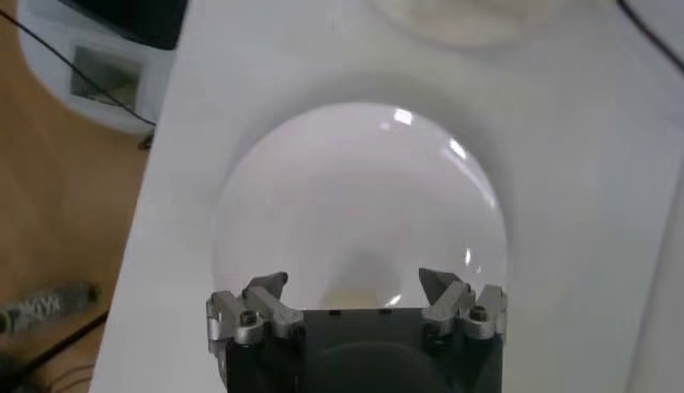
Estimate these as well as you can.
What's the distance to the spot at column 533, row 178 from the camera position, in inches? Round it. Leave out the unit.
16
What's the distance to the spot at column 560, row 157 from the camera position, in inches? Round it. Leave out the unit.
16
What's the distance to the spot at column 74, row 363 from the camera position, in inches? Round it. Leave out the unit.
44
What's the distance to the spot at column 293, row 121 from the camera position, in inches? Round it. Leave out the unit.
14
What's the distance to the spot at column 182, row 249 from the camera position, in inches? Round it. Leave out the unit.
15
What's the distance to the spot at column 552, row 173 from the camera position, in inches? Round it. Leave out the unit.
16
